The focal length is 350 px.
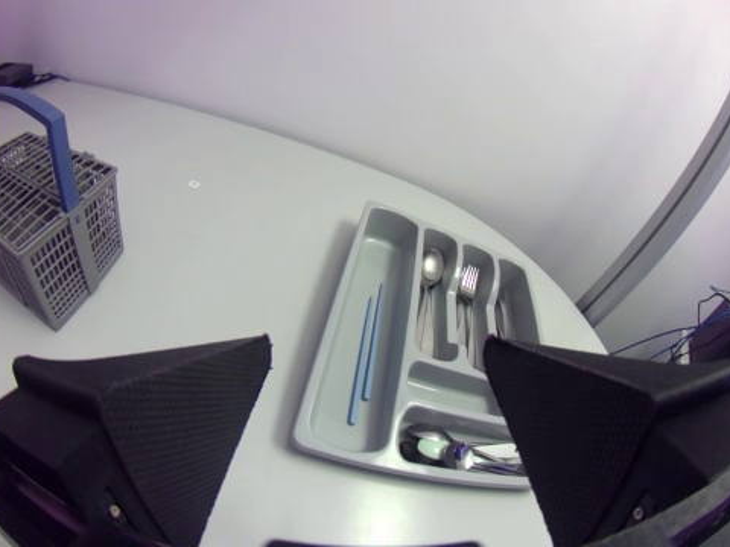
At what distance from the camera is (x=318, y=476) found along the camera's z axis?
27.2 centimetres

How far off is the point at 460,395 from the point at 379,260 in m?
0.228

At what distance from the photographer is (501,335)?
46.7 cm

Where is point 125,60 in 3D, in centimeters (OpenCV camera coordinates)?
(-61.0, -51.8, 58.3)

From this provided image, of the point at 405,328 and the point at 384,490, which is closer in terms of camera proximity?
the point at 384,490

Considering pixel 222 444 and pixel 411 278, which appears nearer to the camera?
pixel 222 444

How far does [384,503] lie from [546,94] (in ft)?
2.394

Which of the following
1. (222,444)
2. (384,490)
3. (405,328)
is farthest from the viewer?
(405,328)

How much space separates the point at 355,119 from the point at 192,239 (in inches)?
16.67

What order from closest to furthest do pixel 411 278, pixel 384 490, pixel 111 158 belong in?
pixel 384 490, pixel 411 278, pixel 111 158

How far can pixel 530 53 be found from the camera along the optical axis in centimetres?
51.1

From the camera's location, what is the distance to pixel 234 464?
9.98 inches

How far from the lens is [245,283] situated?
398mm

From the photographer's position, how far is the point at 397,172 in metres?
0.735

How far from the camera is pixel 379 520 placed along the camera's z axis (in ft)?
0.839

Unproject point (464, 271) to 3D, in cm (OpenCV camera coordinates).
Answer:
(15.7, -0.3, 53.0)

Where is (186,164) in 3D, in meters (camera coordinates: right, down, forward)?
(-0.308, -0.182, 0.516)

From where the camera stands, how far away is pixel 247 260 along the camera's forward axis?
0.423 metres

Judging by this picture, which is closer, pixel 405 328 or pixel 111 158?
pixel 405 328

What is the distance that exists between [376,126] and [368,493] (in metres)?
0.642

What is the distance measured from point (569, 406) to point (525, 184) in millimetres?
756

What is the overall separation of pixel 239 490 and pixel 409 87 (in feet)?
2.249

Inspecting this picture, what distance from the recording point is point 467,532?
0.859 ft
